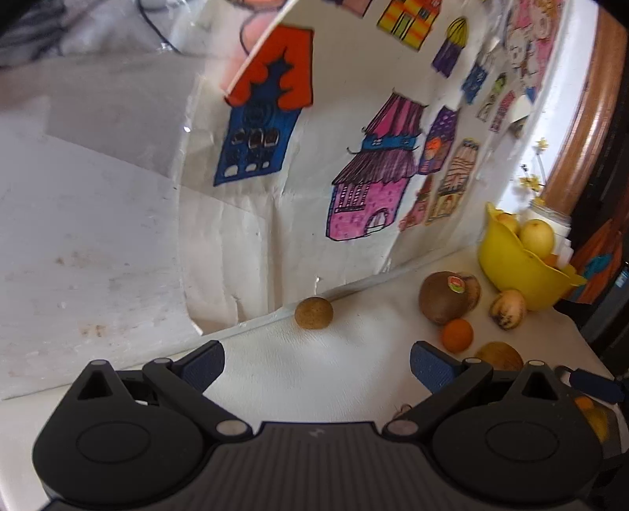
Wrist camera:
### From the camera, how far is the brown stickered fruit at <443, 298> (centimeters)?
27.5 centimeters

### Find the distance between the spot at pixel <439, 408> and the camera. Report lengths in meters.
0.066 meters

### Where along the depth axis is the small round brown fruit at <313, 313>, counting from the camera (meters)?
0.224 meters

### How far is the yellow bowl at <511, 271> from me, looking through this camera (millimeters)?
358 millimeters

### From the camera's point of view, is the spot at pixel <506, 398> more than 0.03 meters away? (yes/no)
Yes

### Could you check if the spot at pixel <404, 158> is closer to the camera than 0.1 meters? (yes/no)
No

